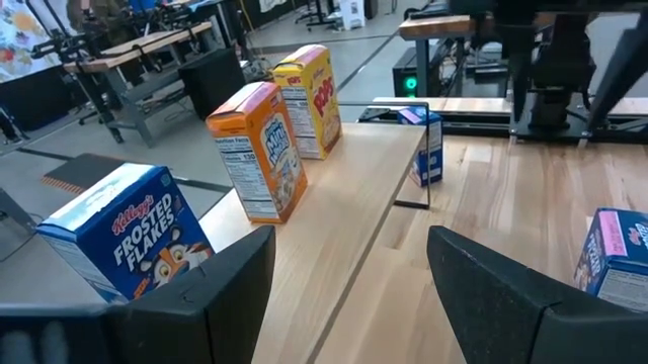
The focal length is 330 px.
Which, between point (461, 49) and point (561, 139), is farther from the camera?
point (461, 49)

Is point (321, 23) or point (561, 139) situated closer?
point (561, 139)

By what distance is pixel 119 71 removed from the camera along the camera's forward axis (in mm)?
3257

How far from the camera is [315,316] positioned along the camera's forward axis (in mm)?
245

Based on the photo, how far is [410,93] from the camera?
2220 mm

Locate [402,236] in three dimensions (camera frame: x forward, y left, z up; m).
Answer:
(0.492, -0.114, -0.077)

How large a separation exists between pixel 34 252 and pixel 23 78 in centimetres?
259.7

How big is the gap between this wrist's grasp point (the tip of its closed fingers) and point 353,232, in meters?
0.201

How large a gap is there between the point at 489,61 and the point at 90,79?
3631mm

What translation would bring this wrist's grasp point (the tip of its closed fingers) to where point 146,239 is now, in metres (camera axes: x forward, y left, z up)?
(0.107, 0.130, -0.017)

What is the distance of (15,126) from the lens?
142.90 inches

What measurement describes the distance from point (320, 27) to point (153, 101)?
356.6 centimetres

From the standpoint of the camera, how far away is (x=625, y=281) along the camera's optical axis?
0.261 metres

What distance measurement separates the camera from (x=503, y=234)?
456mm

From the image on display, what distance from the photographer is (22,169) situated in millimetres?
3332

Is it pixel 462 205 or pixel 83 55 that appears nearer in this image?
pixel 462 205

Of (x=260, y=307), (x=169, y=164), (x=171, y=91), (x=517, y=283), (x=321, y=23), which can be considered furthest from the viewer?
(x=321, y=23)

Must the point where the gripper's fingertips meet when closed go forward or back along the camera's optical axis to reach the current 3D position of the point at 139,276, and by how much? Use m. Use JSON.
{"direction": "forward", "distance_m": 0.104}

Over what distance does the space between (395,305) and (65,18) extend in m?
4.543

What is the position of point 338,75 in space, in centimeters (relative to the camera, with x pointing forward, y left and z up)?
(375.7, -14.3, 125.8)

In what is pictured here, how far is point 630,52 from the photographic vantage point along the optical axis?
8.45 inches

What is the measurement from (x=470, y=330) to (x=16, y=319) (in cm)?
8.7

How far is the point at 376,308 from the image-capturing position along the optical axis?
40.4 cm

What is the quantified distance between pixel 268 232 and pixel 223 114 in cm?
20.3

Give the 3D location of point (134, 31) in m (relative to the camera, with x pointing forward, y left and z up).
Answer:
(3.568, 2.111, 1.685)

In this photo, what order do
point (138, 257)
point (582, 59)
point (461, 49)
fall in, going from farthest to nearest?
point (461, 49)
point (582, 59)
point (138, 257)

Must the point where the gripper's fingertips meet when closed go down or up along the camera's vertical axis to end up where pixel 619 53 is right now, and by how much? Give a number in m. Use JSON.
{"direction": "up", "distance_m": 0.112}
